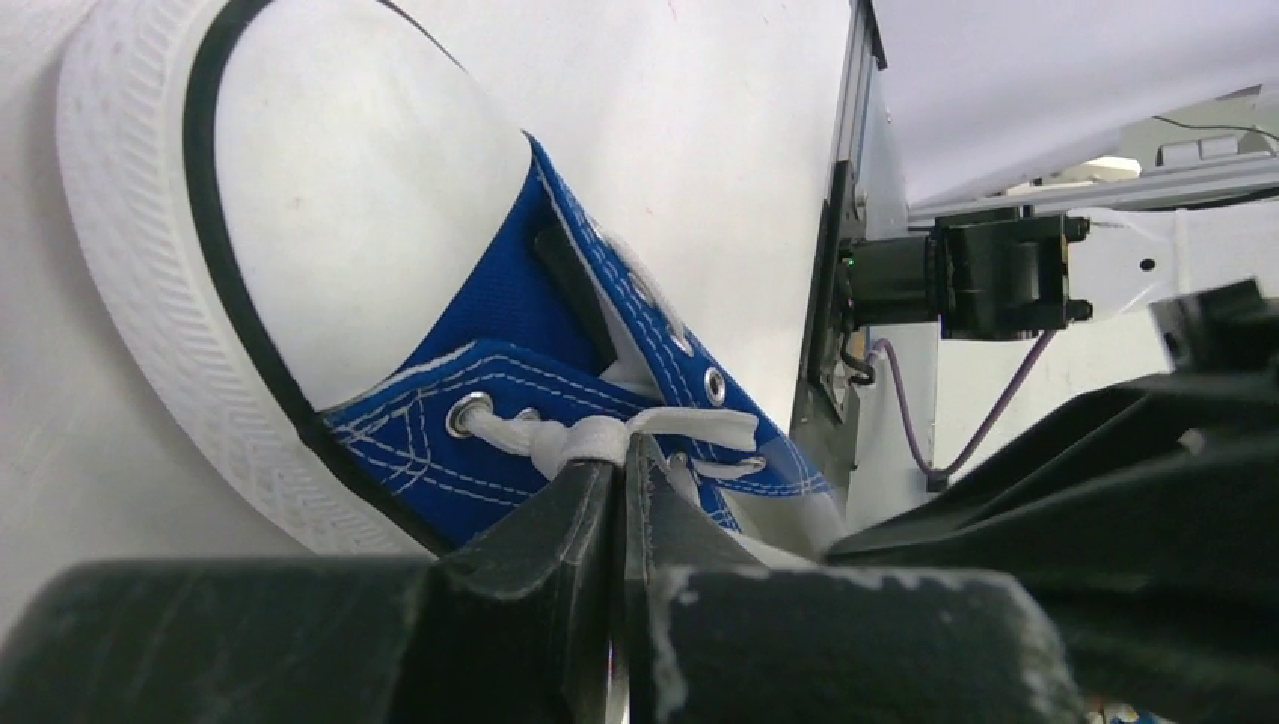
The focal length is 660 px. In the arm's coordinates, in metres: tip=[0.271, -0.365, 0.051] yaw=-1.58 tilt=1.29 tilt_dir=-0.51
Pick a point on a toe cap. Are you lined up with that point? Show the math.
Toe cap: pixel (346, 196)
Going straight down, the gripper lands at: (489, 441)
Error right in the picture ≈ -0.070 m
Error up in the picture ≈ 0.035 m
Picture right, in the arm's axes = (cos(yaw), sin(yaw)) = (cos(-1.58), sin(-1.58)) = (-0.009, -1.000)
Picture up, in the arm's axes = (-sin(yaw), cos(yaw)) = (1.000, -0.009)
Move = error right × picture right + error up × picture up = -0.070 × (-0.009, -1.000) + 0.035 × (1.000, -0.009) = (0.036, 0.070) m
New position = tip + move = (0.271, -0.365) + (0.036, 0.070) = (0.307, -0.295) m
Distance to move = √(0.036² + 0.070²) = 0.079 m
Lined up (within 0.02 m)? 0.079 ≥ 0.02, so no
